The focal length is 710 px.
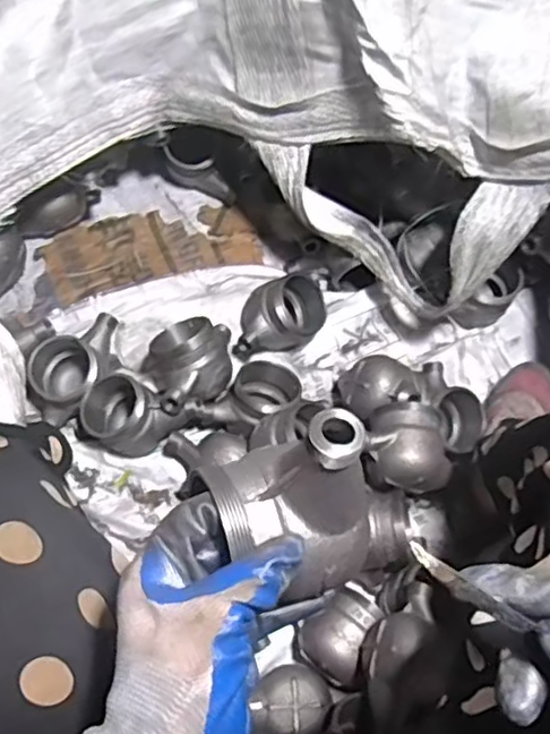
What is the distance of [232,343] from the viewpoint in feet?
3.02

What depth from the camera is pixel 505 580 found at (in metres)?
0.30

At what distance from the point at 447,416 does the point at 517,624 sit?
0.60 meters

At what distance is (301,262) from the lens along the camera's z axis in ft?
3.18

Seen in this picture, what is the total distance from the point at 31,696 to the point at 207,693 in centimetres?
12.4

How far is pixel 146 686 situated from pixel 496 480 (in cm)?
49.0

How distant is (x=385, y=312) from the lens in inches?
38.20

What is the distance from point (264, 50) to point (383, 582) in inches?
23.43

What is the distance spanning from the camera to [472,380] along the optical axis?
94.0cm

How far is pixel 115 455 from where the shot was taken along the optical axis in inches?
32.72

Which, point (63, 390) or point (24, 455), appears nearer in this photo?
point (24, 455)

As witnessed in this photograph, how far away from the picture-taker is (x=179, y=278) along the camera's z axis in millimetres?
950

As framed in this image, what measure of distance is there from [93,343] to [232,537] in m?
0.57

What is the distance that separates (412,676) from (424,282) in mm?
511

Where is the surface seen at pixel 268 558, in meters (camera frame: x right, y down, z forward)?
(-0.003, 0.087, 0.312)

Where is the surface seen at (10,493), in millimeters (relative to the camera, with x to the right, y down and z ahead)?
(-148, 71, 386)

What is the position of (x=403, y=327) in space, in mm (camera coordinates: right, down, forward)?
(170, -48, 966)

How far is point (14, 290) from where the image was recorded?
0.95 meters

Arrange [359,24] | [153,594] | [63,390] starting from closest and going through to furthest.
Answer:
1. [153,594]
2. [359,24]
3. [63,390]

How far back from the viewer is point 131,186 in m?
1.03

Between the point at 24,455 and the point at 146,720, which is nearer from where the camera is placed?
the point at 146,720

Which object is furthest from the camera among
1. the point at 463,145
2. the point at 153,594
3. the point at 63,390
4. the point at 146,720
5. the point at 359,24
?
the point at 63,390

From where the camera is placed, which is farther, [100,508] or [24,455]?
[100,508]
